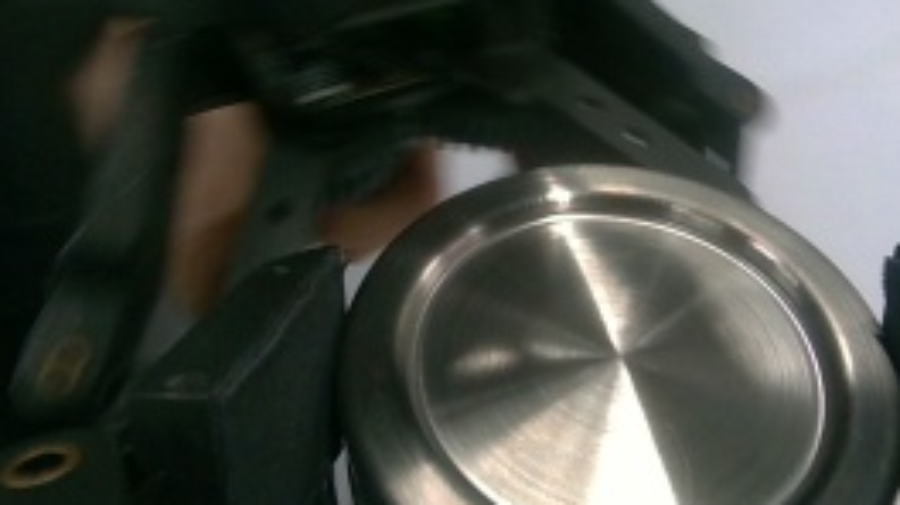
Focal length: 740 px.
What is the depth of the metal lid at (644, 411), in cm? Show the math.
True span ≈ 6.0 cm
Edge pixels: (346, 411), (898, 411)
Span in pixels = 898 - 346 = 552 px
Depth = focal length · true span / span in pixels = 740 · 6.0 / 552 = 8.0 cm
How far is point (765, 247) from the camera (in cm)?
9.4
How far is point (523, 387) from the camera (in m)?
0.081
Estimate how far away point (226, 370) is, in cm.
6.3
